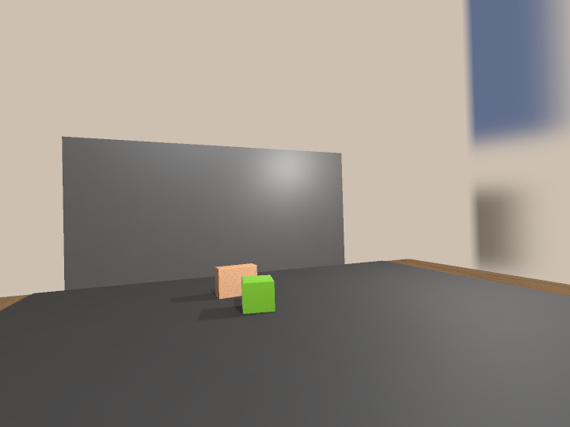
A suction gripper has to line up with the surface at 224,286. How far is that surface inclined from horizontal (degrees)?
90 degrees
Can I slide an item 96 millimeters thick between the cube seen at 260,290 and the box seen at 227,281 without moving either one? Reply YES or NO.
NO
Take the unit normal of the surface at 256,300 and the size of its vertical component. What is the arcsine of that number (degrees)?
0 degrees
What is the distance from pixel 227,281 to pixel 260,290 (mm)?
105 millimeters
